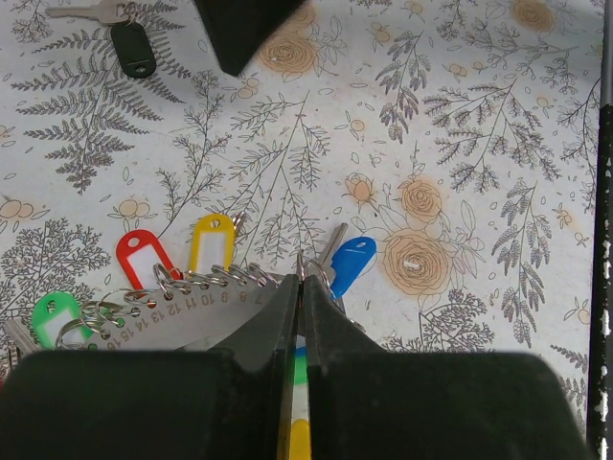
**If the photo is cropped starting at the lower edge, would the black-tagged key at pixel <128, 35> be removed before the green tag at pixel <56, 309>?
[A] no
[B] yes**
[A] no

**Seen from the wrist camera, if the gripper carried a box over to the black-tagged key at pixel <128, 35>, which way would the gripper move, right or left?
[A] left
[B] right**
[A] left

